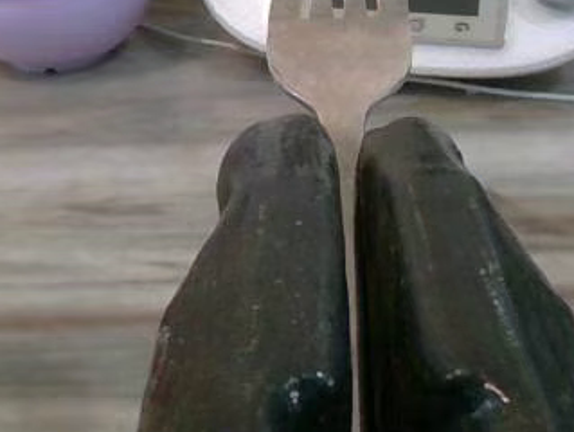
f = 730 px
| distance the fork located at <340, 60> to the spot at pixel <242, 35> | 32.0 cm. |
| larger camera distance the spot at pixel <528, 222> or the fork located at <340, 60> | The spot at pixel <528, 222>. |
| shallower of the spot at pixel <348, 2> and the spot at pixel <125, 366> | The spot at pixel <348, 2>. |
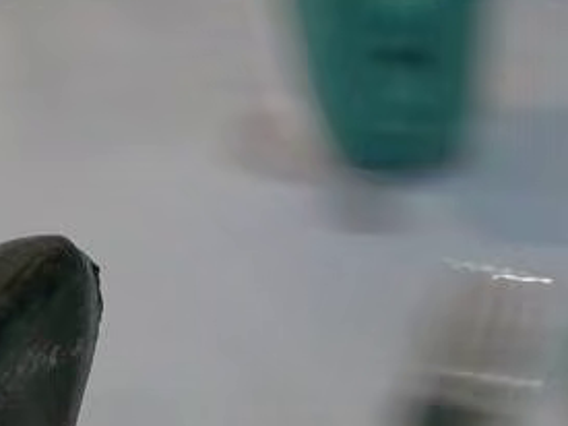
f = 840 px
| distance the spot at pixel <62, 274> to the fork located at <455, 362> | 13.7 cm. |
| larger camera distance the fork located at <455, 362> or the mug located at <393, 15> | The mug. |
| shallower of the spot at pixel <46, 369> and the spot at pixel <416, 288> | The spot at pixel <46, 369>. |
